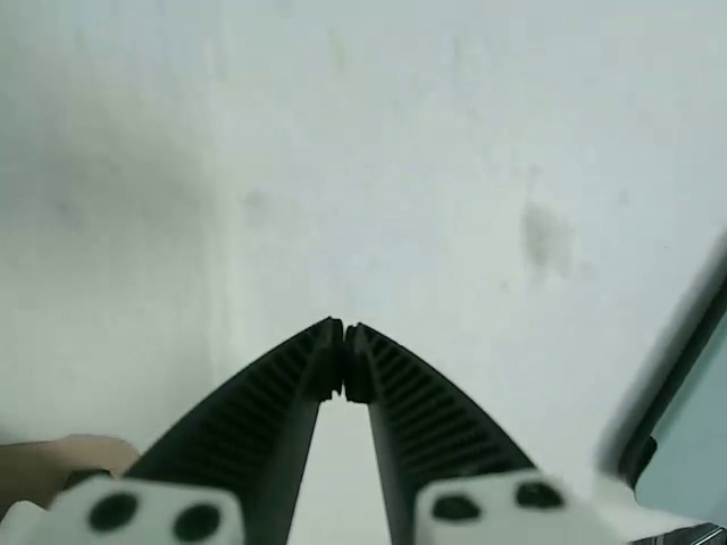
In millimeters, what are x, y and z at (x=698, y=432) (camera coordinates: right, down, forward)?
(152, 74, 240)

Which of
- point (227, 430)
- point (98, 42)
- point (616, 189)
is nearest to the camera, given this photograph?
point (227, 430)

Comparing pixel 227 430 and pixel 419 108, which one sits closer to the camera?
pixel 227 430

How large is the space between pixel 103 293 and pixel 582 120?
18.9 centimetres

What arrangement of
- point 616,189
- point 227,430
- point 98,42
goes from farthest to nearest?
point 616,189, point 98,42, point 227,430

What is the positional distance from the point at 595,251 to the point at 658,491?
4.83 inches

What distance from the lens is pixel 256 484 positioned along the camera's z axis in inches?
3.22

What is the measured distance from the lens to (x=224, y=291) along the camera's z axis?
187mm

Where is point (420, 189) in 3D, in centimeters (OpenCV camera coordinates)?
(1.8, -3.2, 19.4)

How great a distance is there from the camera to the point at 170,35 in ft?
0.537

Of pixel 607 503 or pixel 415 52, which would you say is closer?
pixel 415 52

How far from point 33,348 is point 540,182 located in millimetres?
195

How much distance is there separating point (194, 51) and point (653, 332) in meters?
0.221

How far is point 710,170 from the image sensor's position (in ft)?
0.714

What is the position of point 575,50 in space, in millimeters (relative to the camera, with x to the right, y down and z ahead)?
(76, -84, 194)

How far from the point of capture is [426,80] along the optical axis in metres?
0.185

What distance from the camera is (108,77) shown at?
0.533 ft

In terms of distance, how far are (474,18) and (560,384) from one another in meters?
0.156

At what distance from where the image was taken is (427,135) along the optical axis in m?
0.190

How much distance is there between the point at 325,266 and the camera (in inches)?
7.61

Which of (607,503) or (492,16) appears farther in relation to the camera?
(607,503)

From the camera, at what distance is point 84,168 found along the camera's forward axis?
0.548ft

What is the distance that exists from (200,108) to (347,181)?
0.055 meters
